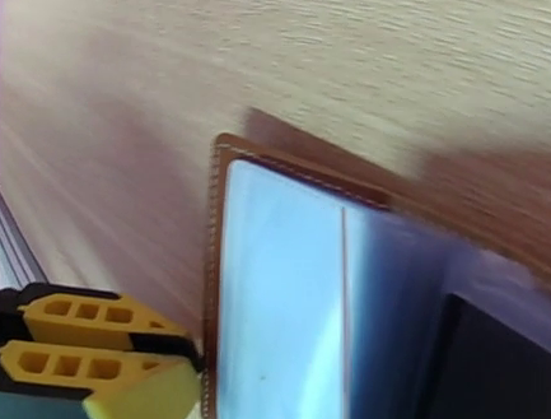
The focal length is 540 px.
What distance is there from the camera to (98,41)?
24.2 cm

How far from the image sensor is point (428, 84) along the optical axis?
0.11 meters

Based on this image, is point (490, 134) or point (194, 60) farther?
point (194, 60)

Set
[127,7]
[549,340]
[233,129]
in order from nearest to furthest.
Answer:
1. [549,340]
2. [233,129]
3. [127,7]

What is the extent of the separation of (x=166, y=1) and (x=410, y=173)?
123 millimetres

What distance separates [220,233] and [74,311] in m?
0.06

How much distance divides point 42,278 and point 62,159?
0.14 m

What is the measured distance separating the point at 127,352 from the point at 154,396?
0.71 inches

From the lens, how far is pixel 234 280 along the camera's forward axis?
0.15 meters

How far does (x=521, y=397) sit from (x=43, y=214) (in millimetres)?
348

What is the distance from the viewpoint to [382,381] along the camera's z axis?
0.373 feet

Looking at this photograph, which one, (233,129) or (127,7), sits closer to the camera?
(233,129)

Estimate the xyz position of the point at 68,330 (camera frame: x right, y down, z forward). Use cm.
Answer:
(-7.2, 4.0, 17.0)

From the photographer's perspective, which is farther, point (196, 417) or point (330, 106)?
point (196, 417)

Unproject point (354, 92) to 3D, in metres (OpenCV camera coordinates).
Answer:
(0.018, -0.027, 0.123)

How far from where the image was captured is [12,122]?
1.391 ft

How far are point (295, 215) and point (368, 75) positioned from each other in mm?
38

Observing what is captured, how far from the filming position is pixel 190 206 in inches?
7.42

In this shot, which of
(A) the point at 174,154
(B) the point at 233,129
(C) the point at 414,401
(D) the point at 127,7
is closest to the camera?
(C) the point at 414,401

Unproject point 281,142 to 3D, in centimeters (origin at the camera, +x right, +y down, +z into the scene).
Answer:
(0.2, -1.8, 14.5)

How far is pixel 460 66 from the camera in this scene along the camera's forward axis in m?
0.10

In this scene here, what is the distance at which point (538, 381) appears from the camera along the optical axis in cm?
8.6

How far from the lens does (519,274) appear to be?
94 millimetres
